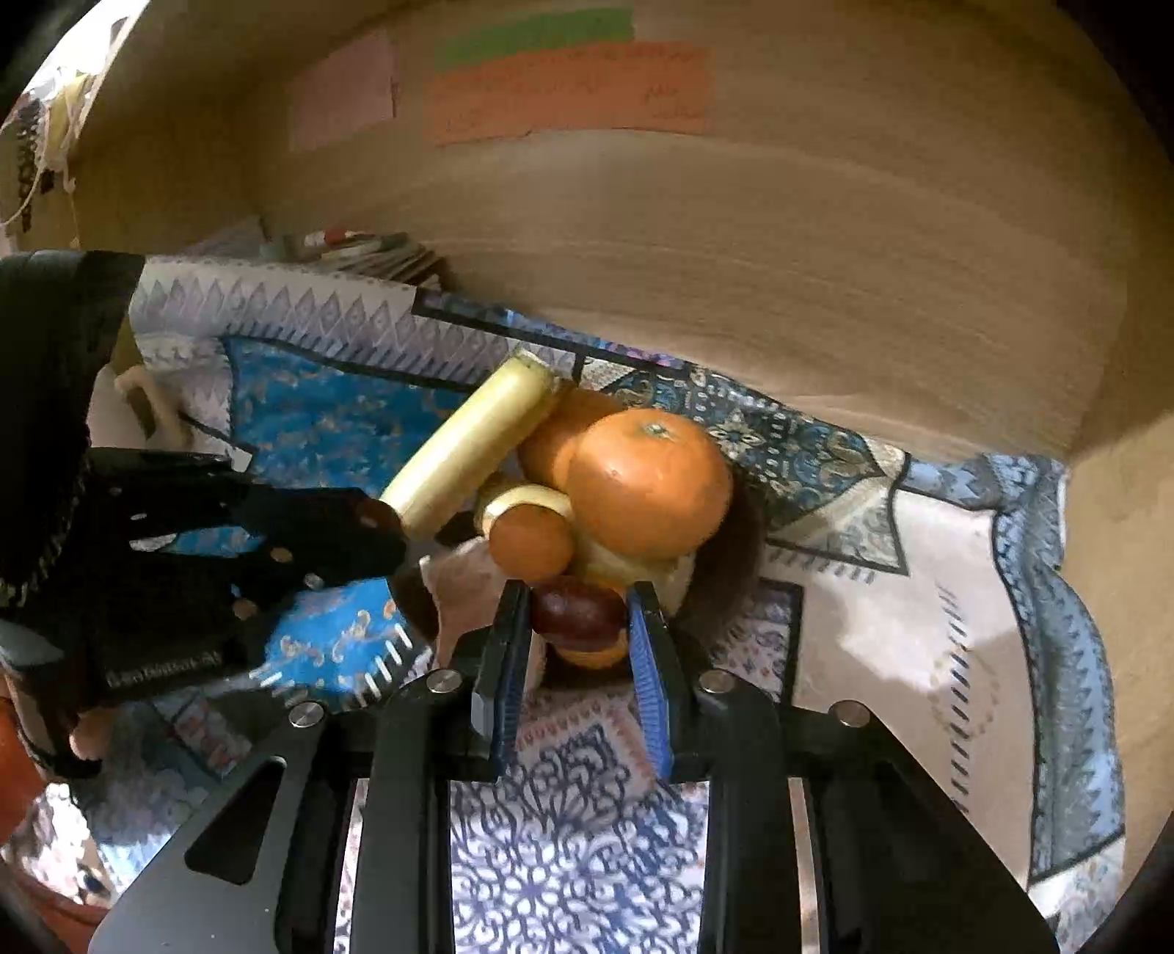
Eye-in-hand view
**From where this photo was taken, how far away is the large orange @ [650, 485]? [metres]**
Somewhere near 0.155m.

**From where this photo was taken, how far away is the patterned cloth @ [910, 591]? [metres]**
Maybe 0.202m.

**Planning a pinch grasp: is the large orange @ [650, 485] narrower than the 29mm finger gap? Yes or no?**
no

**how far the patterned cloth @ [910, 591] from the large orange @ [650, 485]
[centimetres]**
That's roughly 18.3cm.

